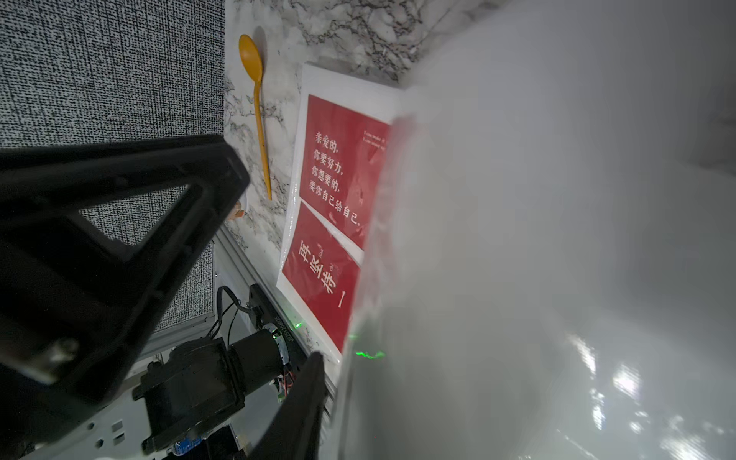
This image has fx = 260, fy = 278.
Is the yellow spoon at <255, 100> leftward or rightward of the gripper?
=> left
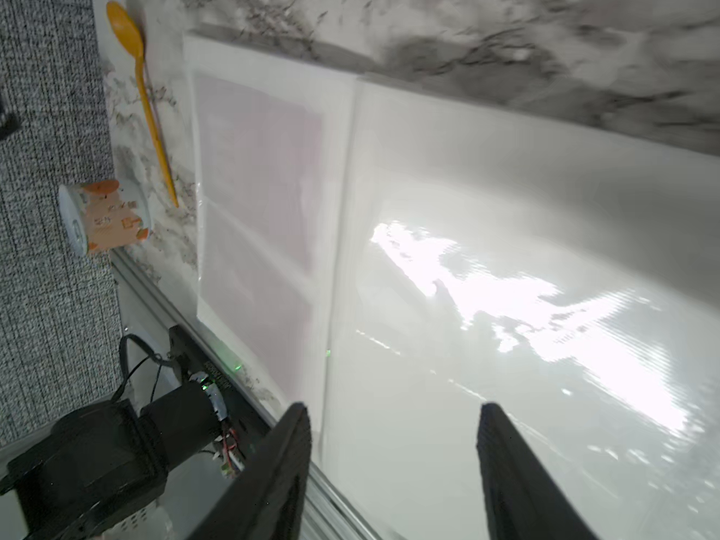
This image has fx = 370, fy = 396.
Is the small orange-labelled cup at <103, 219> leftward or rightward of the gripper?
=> left
